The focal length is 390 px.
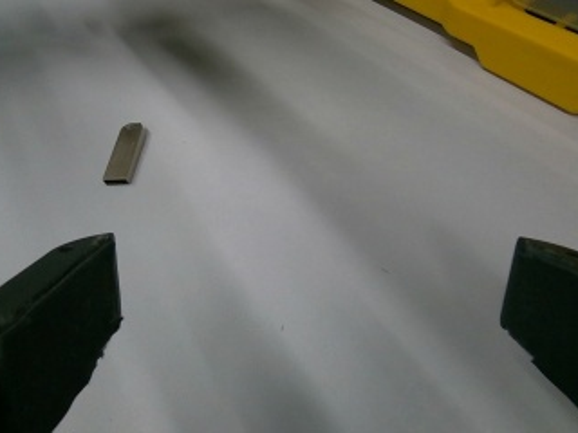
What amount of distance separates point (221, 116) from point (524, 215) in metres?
0.145

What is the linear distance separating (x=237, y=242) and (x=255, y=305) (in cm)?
2.9

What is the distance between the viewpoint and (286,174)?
0.178 metres

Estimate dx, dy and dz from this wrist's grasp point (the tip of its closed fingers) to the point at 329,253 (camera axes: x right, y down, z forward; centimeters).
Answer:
(1.2, 0.8, 4.0)

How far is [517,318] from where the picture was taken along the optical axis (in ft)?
0.261

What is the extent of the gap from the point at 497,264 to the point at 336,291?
58mm

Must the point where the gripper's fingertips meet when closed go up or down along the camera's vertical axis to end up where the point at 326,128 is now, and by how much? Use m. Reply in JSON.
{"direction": "up", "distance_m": 0.049}

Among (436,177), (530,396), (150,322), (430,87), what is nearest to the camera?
(530,396)

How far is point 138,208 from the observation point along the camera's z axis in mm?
175

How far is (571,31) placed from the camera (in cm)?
18.3

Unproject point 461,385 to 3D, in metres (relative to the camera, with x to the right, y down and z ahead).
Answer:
(0.053, 0.052, 0.123)

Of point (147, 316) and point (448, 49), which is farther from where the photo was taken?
point (448, 49)

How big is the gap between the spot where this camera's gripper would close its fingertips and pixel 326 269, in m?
0.041

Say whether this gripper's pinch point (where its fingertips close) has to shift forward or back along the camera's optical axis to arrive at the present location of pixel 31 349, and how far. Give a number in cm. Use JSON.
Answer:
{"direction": "back", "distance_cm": 5.5}

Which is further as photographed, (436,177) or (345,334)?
(436,177)

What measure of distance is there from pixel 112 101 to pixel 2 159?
66mm

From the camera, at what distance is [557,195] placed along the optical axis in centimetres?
15.6

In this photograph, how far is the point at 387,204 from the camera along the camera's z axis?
0.163 meters

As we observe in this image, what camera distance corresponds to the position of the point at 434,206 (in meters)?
0.160

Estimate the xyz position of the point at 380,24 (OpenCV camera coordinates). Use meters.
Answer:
(0.053, -0.112, 0.231)

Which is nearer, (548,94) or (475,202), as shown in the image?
(475,202)

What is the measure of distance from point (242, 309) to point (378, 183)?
78 mm

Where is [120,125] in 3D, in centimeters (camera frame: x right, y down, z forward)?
(-9.2, -5.0, 20.9)

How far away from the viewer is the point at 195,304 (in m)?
0.147

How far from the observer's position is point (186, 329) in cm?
14.1

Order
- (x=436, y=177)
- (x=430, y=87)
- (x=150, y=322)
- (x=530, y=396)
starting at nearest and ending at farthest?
(x=530, y=396) < (x=150, y=322) < (x=436, y=177) < (x=430, y=87)

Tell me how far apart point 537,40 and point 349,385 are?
166 millimetres
